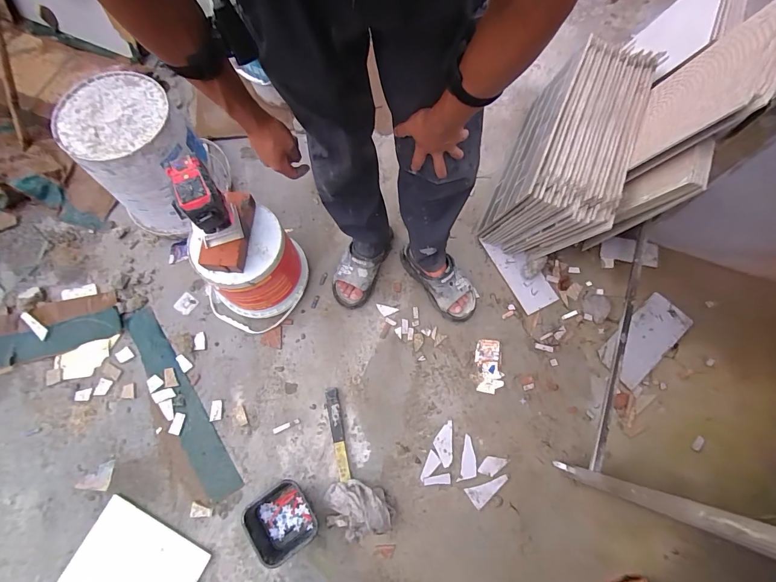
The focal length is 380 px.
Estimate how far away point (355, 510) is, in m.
0.977
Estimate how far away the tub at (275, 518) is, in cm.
100.4
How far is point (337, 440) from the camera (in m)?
1.092
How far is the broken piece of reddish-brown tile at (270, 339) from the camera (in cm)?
119.4
